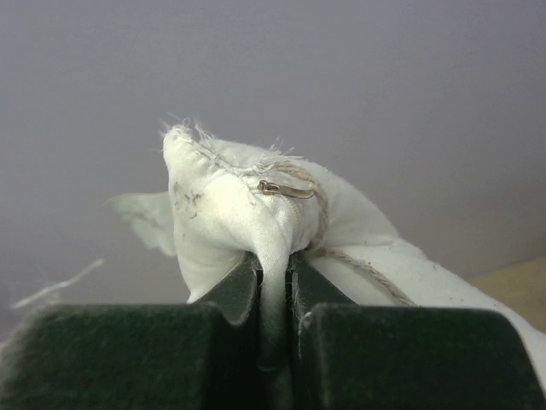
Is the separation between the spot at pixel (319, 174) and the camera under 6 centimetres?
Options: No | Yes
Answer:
No
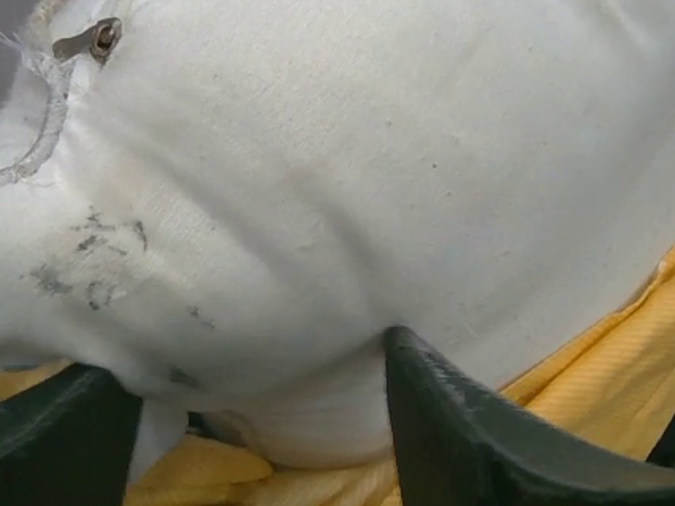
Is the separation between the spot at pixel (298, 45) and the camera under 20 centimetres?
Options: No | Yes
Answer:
Yes
